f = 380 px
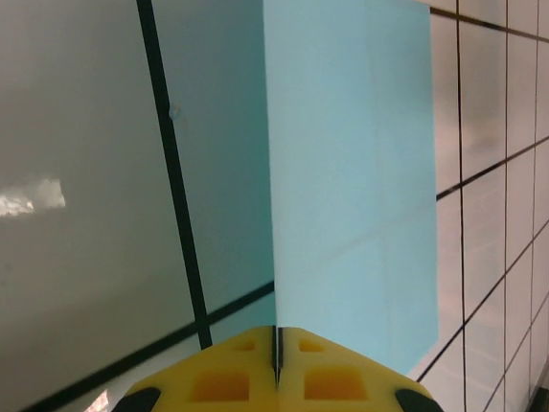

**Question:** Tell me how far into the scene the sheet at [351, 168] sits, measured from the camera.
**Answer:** 15.5 cm

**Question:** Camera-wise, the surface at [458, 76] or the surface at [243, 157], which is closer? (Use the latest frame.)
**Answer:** the surface at [243, 157]

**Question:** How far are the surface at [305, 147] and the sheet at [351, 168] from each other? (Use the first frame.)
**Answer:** 2.9 cm

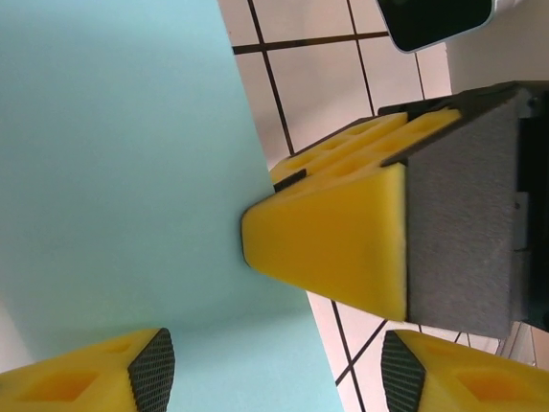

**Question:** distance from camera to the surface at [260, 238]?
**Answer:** 9.3 cm

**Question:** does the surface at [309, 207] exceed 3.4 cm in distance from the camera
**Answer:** yes

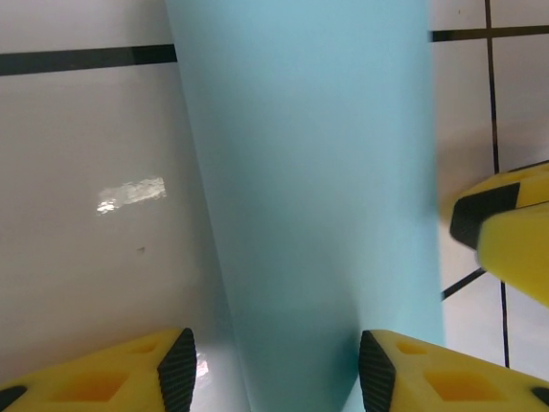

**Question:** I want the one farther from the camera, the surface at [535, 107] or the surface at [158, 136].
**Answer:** the surface at [535, 107]

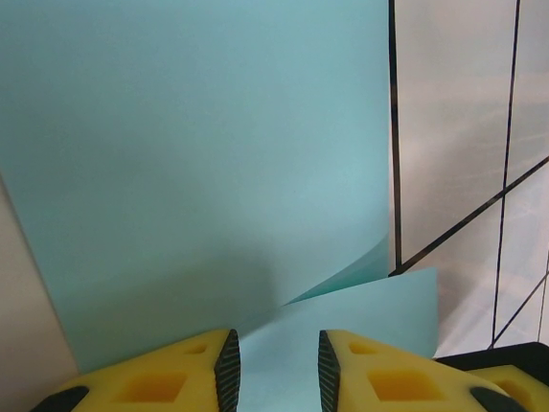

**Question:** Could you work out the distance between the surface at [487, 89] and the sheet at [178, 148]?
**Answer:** 14.8 cm

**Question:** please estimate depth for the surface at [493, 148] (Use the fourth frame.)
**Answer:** 18.1 cm

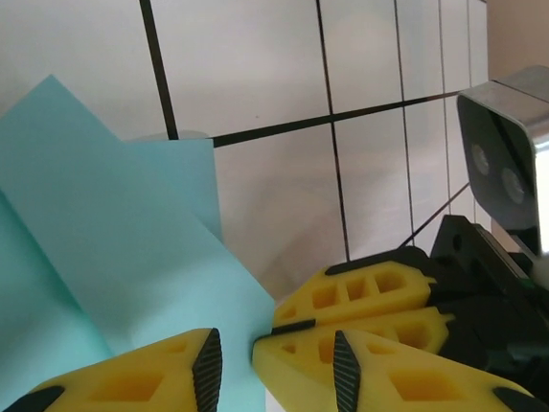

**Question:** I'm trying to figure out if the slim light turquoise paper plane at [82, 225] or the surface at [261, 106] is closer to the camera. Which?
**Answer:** the slim light turquoise paper plane at [82, 225]

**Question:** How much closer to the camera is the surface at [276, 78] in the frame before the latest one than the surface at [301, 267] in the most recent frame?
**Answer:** 9.2 cm

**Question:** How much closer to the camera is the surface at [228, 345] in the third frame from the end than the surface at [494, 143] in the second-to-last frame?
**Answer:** 7.8 cm

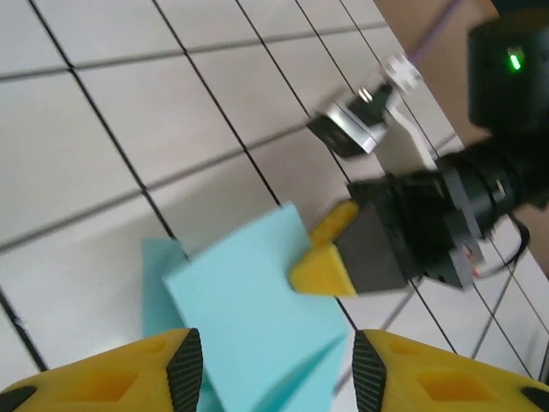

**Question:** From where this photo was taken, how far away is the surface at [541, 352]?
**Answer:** 48.9 cm

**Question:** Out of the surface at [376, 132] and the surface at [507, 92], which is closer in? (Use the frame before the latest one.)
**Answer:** the surface at [507, 92]

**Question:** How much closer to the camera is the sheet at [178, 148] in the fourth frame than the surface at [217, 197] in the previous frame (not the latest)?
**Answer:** 6.3 cm

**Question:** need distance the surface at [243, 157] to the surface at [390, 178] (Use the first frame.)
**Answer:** 9.0 cm

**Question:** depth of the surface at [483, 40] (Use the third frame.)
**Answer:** 15.5 cm

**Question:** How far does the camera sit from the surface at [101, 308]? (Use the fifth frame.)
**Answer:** 10.5 cm

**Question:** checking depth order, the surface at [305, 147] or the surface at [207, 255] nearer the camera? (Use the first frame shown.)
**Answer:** the surface at [207, 255]

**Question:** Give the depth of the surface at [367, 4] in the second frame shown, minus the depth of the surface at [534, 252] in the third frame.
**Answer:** 18.5 cm

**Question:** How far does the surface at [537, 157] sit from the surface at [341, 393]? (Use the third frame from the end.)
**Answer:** 22.4 cm

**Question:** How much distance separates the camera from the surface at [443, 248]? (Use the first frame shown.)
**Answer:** 22.8 cm

